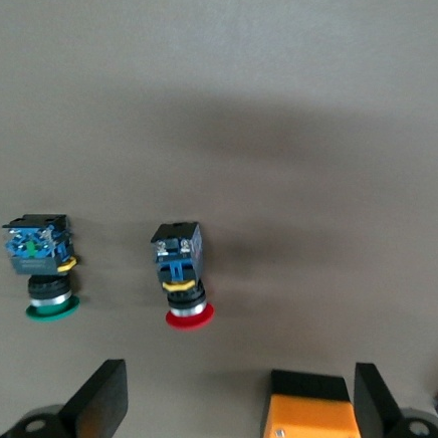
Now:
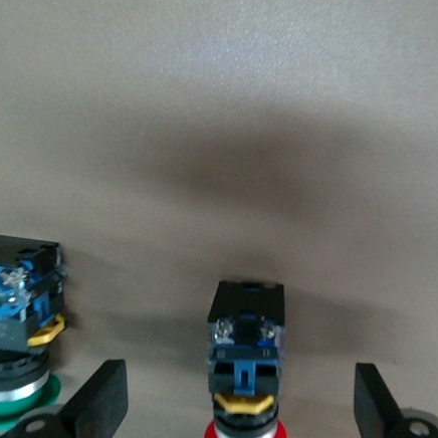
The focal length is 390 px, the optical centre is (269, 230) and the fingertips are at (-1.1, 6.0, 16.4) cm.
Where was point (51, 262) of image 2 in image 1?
[63, 226]
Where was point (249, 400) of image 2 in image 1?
[181, 283]
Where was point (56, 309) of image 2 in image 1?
[70, 253]
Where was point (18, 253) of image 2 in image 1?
[45, 221]
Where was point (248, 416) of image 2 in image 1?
[183, 294]
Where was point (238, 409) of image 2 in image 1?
[175, 288]
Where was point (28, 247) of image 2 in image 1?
[49, 218]
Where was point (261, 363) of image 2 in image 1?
[183, 262]
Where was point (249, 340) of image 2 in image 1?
[175, 250]
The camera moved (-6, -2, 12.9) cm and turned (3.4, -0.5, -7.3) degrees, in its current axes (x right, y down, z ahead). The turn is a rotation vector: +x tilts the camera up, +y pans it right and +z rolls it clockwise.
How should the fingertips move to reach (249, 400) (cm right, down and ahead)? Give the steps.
In image 1: (181, 283)
Lens distortion: small
With the camera's turn undone = (181, 283) rotated by (-3.4, 0.5, 7.3) degrees = (176, 295)
Parallax in y = 295 - 400 = -105 px
Pixels from centre = 295 - 230 = 65 px
Depth = (focal length * move down - pixels from centre * move ahead) / parallax = (390 * (-2) - 65 * 12.9) / (-105) = (-780 - 838.5) / (-105) = -1618.5 / (-105) = 15.4 cm
Right of the camera = (x - centre x) * depth / focal length = (249 - 269) * 15.4 / 390 = -0.8 cm
Down from the camera = (y - centre y) * depth / focal length = (400 - 230) * 15.4 / 390 = 6.7 cm
From the fingertips = (right, down, depth) - fingertips = (-0.8, 6.7, 15.4) - (-1.1, 6.0, 16.4) = (0.3, 0.7, -1.0) cm
If I closed now, would that point be between the fingertips? yes
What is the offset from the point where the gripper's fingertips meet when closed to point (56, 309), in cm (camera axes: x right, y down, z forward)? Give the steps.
In image 1: (70, 253)
Lens distortion: small
With the camera's turn undone = (70, 253) rotated by (-3.4, 0.5, 7.3) degrees = (71, 251)
Parallax in y = 251 - 309 = -58 px
Pixels from centre = 251 - 230 = 21 px
Depth = (focal length * move down - pixels from centre * move ahead) / parallax = (390 * (-2) - 21 * 12.9) / (-58) = (-780 - 270.9) / (-58) = -1050.9 / (-58) = 18.1 cm
Right of the camera = (x - centre x) * depth / focal length = (56 - 269) * 18.1 / 390 = -9.9 cm
Down from the camera = (y - centre y) * depth / focal length = (309 - 230) * 18.1 / 390 = 3.7 cm
From the fingertips = (right, down, depth) - fingertips = (-9.9, 3.7, 18.1) - (-1.1, 6.0, 16.4) = (-8.8, -2.3, 1.7) cm
If I closed now, would that point be between the fingertips? no
